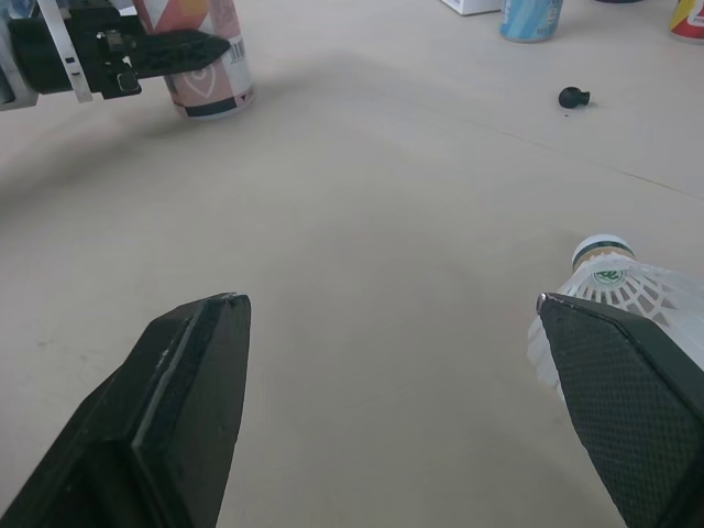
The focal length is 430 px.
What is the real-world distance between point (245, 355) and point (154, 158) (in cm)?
26.3

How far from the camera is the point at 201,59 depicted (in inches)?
11.92

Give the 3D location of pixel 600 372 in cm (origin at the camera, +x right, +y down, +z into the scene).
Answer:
(4.5, 1.9, 7.7)

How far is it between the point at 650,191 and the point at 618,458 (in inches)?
8.74

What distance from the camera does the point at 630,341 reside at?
0.07m

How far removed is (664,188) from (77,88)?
1.216 feet

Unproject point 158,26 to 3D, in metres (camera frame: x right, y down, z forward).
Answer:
(-0.129, -0.161, 0.285)

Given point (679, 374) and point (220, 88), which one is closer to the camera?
point (679, 374)

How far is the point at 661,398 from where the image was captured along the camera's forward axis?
0.202 feet

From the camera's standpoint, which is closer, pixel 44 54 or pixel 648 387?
pixel 648 387

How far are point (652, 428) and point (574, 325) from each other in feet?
0.09

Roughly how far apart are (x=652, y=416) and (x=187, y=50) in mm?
329

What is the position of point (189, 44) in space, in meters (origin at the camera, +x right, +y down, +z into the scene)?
(-0.112, -0.153, 0.293)

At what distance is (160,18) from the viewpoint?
28.1 centimetres

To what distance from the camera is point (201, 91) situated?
322 mm

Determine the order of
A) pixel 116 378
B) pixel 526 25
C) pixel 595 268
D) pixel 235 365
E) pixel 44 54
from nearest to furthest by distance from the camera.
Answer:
1. pixel 116 378
2. pixel 235 365
3. pixel 595 268
4. pixel 44 54
5. pixel 526 25

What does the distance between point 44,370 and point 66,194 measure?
0.14m

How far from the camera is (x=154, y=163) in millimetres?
305

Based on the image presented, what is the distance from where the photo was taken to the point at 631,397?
68mm

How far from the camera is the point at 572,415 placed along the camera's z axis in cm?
8.8

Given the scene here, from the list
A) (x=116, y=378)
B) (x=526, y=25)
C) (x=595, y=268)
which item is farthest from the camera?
(x=526, y=25)

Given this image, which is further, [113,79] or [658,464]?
[113,79]

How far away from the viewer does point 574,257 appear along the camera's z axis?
0.19 m
